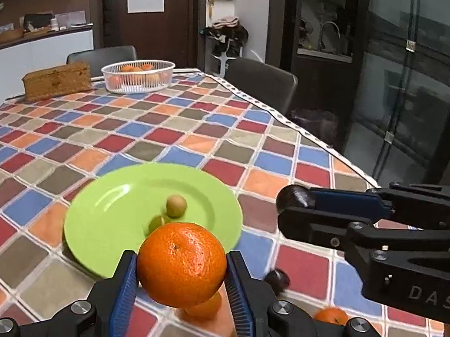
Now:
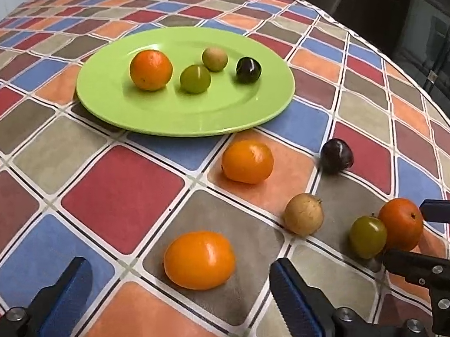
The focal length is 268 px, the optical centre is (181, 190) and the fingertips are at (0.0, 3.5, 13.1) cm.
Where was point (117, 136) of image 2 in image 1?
[102, 281]
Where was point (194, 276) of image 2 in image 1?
out of view
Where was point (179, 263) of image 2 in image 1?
out of view
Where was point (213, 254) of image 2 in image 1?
out of view
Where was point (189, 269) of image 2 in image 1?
out of view
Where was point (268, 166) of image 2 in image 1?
[218, 301]
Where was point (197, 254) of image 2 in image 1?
out of view
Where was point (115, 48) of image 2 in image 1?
[92, 192]
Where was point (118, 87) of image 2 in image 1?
[98, 235]
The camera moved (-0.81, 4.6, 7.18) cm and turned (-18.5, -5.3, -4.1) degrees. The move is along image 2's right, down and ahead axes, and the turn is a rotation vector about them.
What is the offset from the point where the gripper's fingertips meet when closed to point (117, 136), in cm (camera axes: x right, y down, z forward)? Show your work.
Match in image 1: (102, 281)
Lens distortion: too large to triangulate
Depth ≈ 21.5 cm
Right of the camera ≈ -5.3 cm
Down from the camera ≈ -4.5 cm
From the fingertips = (right, down, depth) - fingertips = (-5.3, -4.5, 21.5) - (0.0, 3.5, 13.1) = (-5.3, -8.0, 8.4) cm
If I closed now, would that point be between the fingertips? no
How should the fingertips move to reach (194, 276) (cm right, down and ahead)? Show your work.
Match in image 1: out of view, so can't triangulate
Depth ≈ 12.8 cm
Right of the camera ≈ 0.7 cm
Down from the camera ≈ 4.3 cm
From the fingertips = (right, down, depth) - fingertips = (0.7, 4.3, 12.8) - (0.0, 3.5, 13.1) = (0.7, 0.8, -0.3) cm
If I closed now, would that point be between the fingertips? yes
